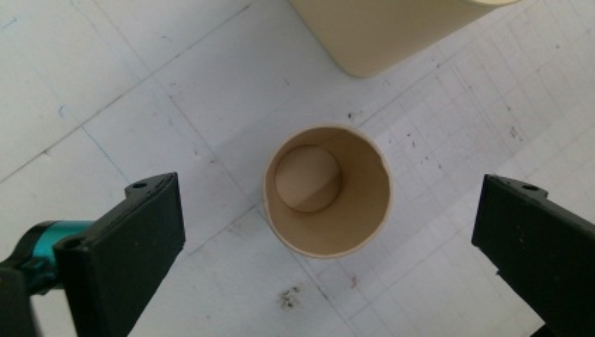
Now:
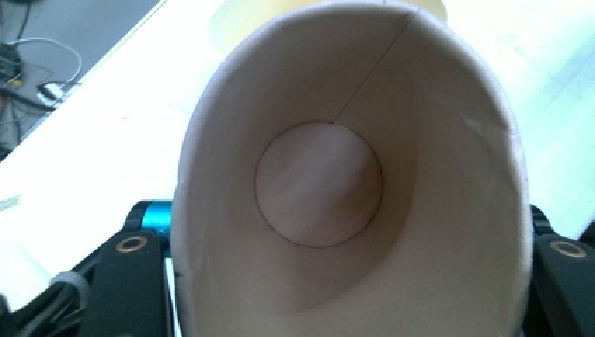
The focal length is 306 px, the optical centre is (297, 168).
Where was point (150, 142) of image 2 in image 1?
out of view
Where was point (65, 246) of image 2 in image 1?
out of view
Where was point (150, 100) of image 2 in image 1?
out of view
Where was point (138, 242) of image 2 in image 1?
on the gripper
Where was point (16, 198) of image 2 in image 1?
out of view
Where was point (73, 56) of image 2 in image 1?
out of view
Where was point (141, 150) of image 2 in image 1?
out of view
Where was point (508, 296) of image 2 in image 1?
moved
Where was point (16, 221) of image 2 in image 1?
out of view
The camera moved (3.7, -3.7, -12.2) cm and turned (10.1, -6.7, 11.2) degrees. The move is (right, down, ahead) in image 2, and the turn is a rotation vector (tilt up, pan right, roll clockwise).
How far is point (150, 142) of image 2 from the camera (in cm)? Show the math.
Same point in image 1: out of view, so can't triangulate
Depth by eye ≈ 37.8 cm
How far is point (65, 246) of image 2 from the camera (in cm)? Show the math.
Same point in image 1: out of view, so can't triangulate
Depth by eye ≈ 36.1 cm
